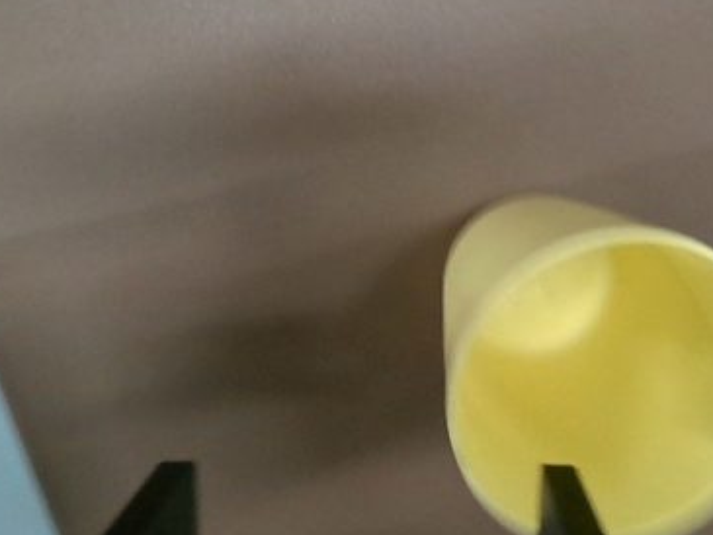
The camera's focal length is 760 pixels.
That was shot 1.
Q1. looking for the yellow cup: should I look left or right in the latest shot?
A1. Right.

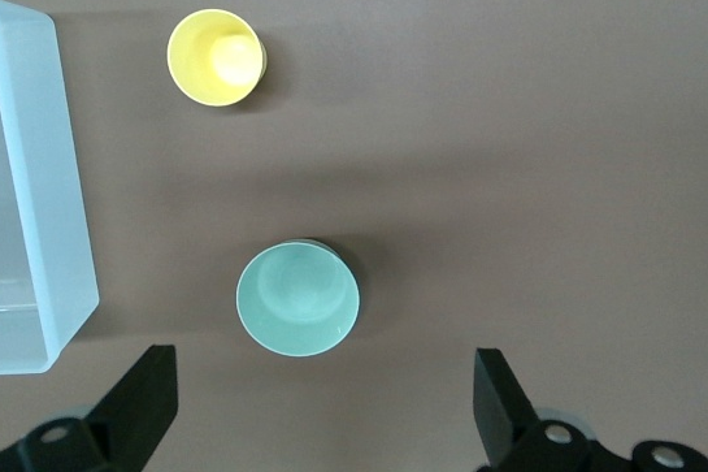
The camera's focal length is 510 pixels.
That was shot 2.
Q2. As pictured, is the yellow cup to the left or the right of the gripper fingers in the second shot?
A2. Left.

